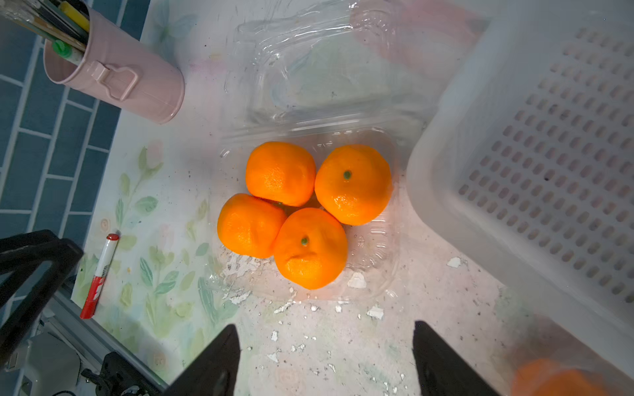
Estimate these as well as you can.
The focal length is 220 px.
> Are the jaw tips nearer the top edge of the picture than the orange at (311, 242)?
nope
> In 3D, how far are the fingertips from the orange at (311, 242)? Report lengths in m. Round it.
~0.12 metres
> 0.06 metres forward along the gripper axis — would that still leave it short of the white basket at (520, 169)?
yep
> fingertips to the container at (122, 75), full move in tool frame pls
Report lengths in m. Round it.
0.25 metres to the left, 0.10 metres up, 0.25 metres forward
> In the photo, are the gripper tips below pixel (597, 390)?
nope
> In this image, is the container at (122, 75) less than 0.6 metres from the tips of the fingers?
yep
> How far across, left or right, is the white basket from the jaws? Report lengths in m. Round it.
0.19 metres to the right
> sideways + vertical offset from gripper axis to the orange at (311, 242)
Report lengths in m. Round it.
0.01 metres to the left, 0.04 metres down
